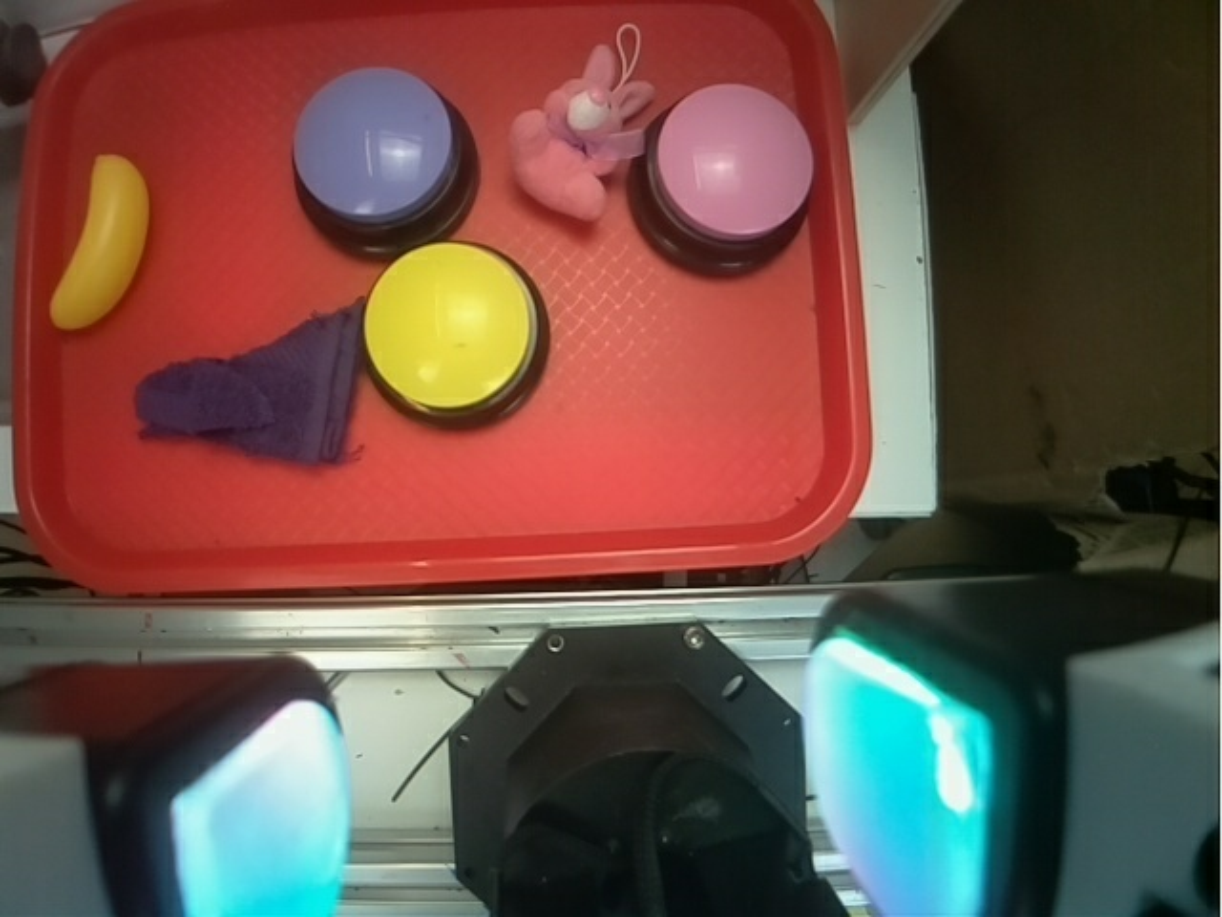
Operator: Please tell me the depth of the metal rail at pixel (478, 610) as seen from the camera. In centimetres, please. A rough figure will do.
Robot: About 28cm
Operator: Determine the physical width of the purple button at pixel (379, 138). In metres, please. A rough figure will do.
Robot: About 0.07m
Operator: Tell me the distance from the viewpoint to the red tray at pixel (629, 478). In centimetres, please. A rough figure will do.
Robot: About 29cm
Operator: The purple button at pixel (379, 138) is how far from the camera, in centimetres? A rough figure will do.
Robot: About 26cm
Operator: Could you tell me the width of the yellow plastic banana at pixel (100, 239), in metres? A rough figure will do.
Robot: About 0.03m
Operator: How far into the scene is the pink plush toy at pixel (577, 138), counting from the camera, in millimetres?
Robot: About 267mm
